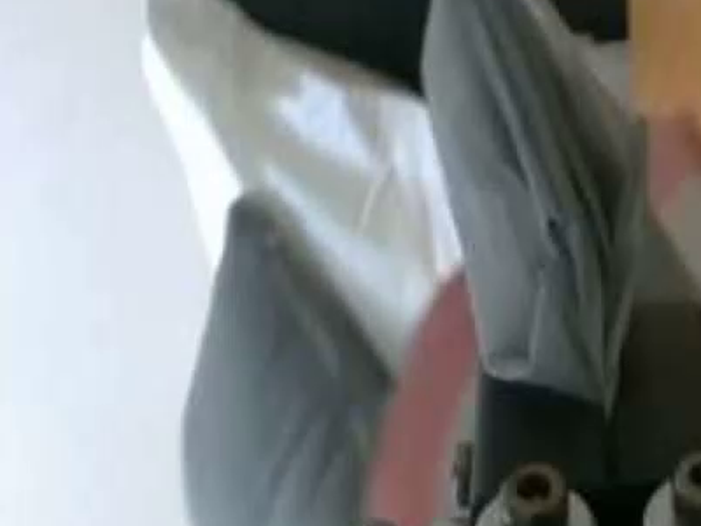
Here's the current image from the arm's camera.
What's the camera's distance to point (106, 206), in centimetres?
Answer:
around 117 centimetres
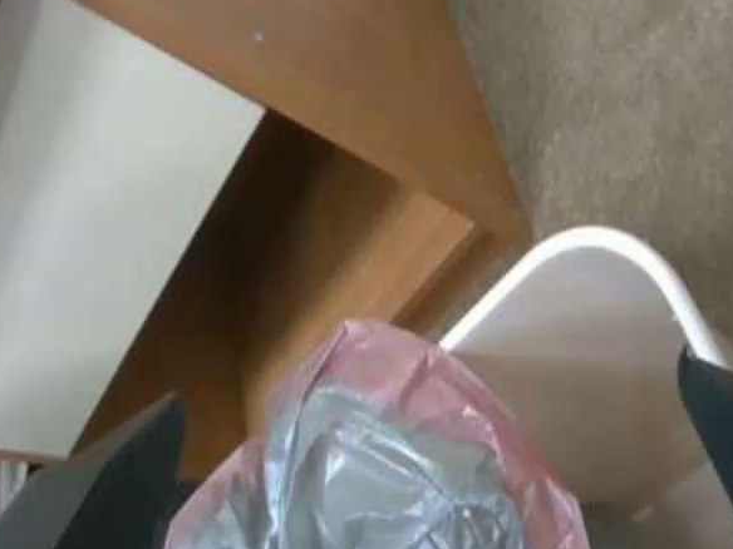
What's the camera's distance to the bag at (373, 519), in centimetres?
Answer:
around 24 centimetres
